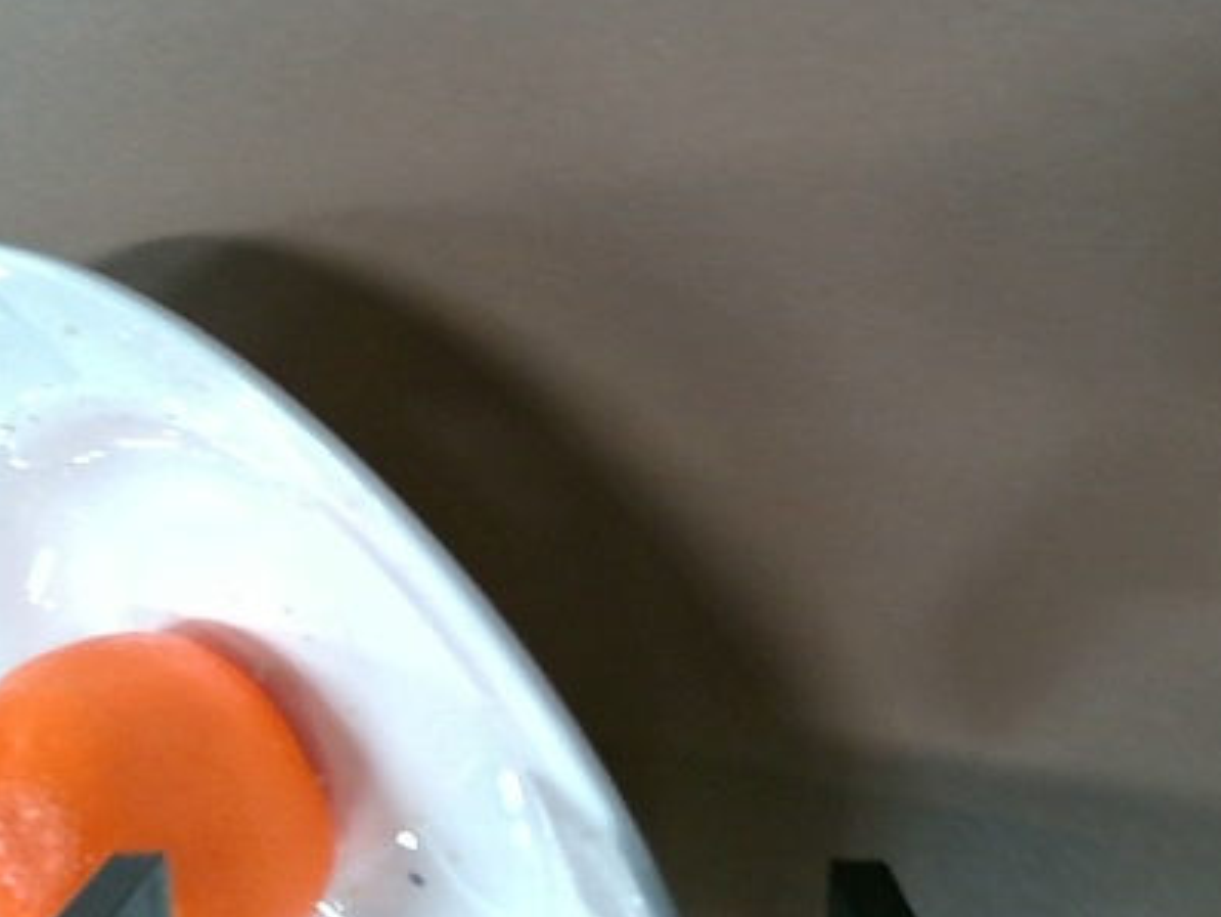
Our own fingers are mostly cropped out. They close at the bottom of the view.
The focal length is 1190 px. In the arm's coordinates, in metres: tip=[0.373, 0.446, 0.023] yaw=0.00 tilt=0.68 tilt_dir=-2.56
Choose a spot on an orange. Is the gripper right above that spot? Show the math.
Orange: at (124, 808)
Spot straight below the gripper: (626, 766)
Error right in the image ≈ -0.072 m
Error up in the image ≈ -0.012 m
Image right, in the arm's axes = (cos(yaw), sin(yaw)) = (cos(0.00), sin(0.00)) = (1.000, 0.000)
Image up, in the arm's axes = (-sin(yaw), cos(yaw)) = (0.000, 1.000)
Move = error right · image right + error up · image up = -0.072 · (1.000, 0.000) + (-0.012) · (0.000, 1.000) = (-0.072, -0.012) m
Target = tip + move = (0.373, 0.446) + (-0.072, -0.012) = (0.301, 0.434) m
Length of the move = √((-0.072)² + (-0.012)²) = 0.073 m
Lined up (within 0.02 m)? 0.073 ≥ 0.02, so no
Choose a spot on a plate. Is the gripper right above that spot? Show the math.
Plate: at (62, 461)
Spot straight below the gripper: (626, 766)
Error right in the image ≈ -0.118 m
Error up in the image ≈ 0.027 m
Image right, in the arm's axes = (cos(yaw), sin(yaw)) = (cos(0.00), sin(0.00)) = (1.000, 0.000)
Image up, in the arm's axes = (-sin(yaw), cos(yaw)) = (0.000, 1.000)
Move = error right · image right + error up · image up = -0.118 · (1.000, 0.000) + 0.027 · (0.000, 1.000) = (-0.118, 0.027) m
Target = tip + move = (0.373, 0.446) + (-0.118, 0.027) = (0.255, 0.473) m
Length of the move = √((-0.118)² + 0.027²) = 0.121 m
Lined up (within 0.02 m)? 0.121 ≥ 0.02, so no
